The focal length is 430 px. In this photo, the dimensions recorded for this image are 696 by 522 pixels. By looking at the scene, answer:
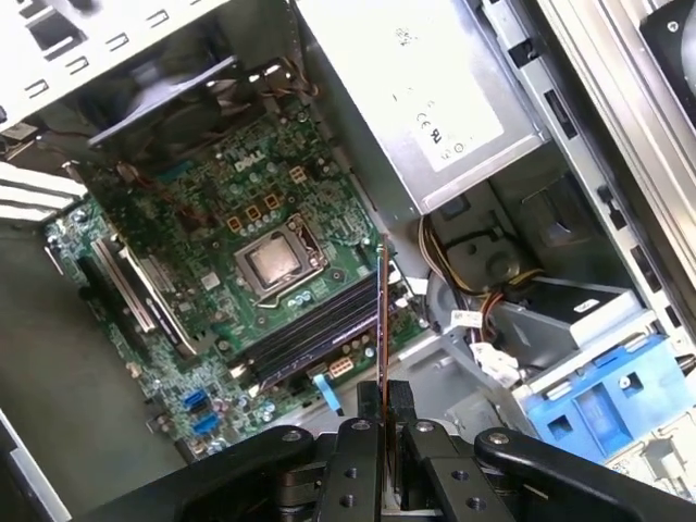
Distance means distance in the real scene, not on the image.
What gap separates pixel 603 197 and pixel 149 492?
23.1 centimetres

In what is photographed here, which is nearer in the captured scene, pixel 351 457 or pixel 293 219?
pixel 351 457

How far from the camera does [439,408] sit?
0.39 m

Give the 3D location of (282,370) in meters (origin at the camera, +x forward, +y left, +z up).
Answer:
(0.350, 0.054, -0.085)

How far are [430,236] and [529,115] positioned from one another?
0.15 m

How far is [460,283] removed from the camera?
373 millimetres

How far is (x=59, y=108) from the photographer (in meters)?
0.21

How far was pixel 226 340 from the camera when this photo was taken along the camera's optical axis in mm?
366

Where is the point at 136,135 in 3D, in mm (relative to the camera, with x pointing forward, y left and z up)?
(237, 118, 72)

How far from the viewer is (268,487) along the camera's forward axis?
0.334ft

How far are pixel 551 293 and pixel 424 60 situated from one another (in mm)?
173

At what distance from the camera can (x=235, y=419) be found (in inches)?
14.55

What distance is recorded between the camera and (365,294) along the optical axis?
0.36 meters

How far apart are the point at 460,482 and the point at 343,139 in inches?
11.18

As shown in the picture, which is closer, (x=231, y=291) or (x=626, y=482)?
(x=626, y=482)

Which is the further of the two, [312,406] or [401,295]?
[312,406]

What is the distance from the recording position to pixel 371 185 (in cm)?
33.2
